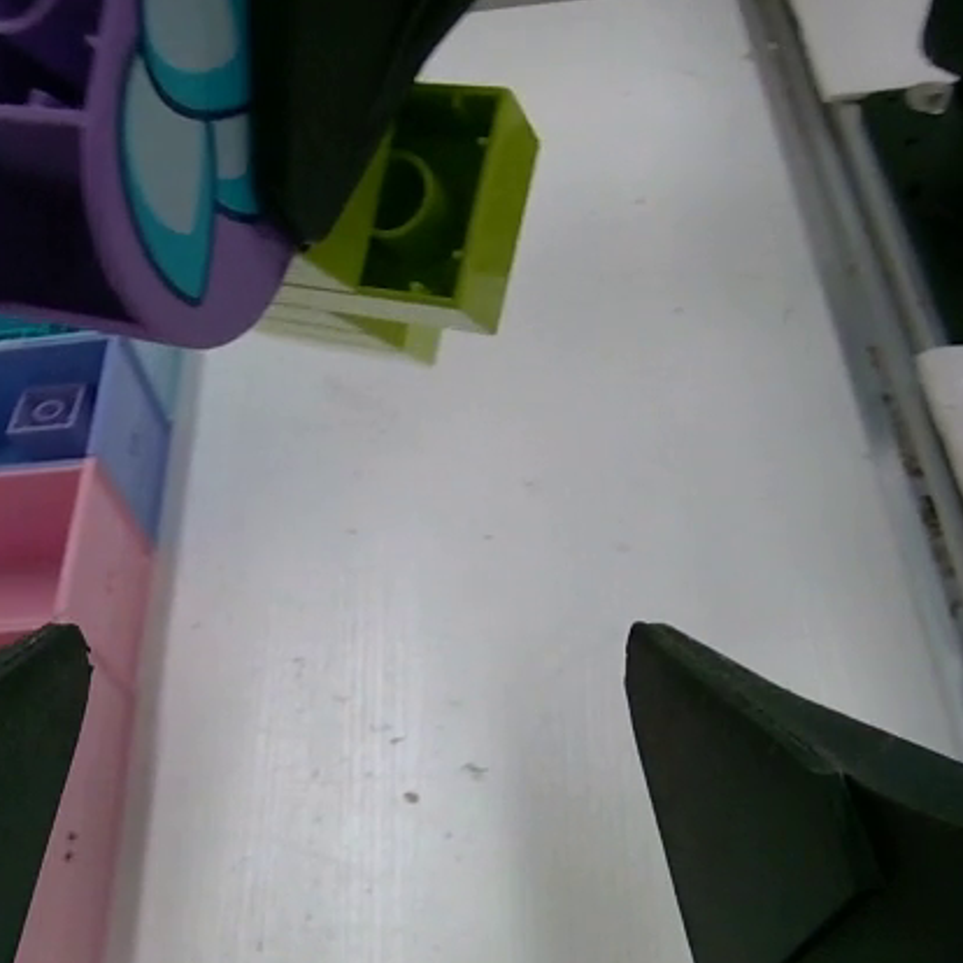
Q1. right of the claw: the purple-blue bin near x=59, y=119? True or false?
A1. False.

